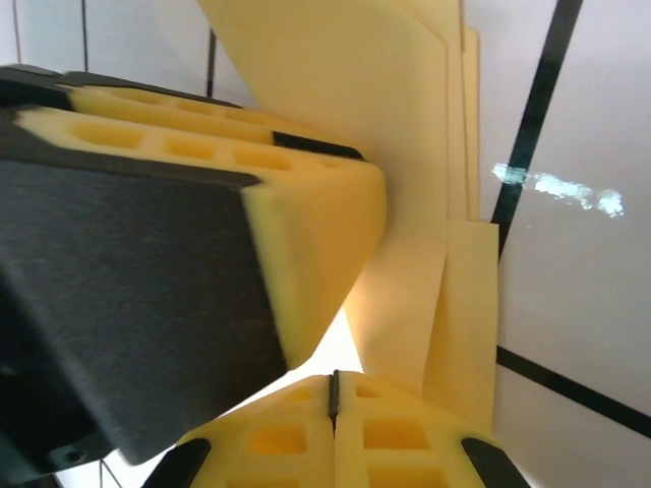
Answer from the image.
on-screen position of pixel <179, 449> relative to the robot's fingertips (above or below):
Below.
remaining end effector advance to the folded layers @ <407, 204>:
0.019 m.
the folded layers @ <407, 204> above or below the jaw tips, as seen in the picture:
Above.
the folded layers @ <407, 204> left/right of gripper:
Right.
